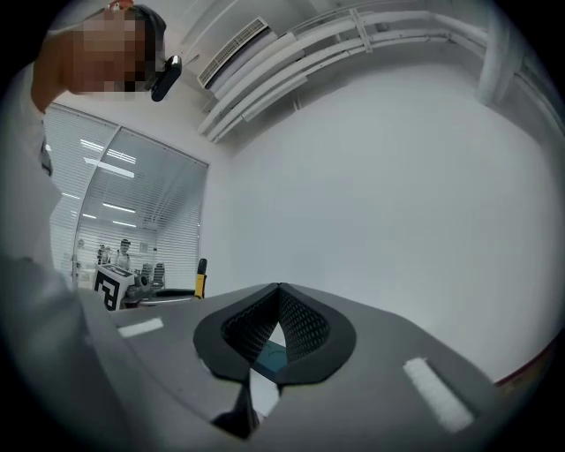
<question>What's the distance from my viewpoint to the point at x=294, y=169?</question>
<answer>84.7 centimeters</answer>
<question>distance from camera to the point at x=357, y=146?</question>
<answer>61.9 centimeters</answer>
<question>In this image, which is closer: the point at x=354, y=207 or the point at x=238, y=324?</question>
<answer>The point at x=238, y=324</answer>
